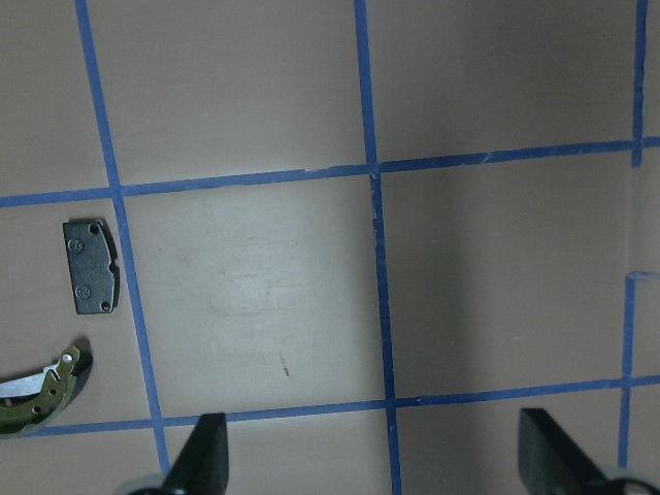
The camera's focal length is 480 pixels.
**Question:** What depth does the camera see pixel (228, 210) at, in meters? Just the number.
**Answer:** 0.449

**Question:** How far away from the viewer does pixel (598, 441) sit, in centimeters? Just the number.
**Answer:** 49.9

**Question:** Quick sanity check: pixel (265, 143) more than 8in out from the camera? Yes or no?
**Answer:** yes

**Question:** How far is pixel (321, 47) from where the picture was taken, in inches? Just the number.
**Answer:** 16.5

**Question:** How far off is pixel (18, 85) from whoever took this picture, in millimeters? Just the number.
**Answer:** 425

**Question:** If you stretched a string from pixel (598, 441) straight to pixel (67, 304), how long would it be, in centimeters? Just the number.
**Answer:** 56.0

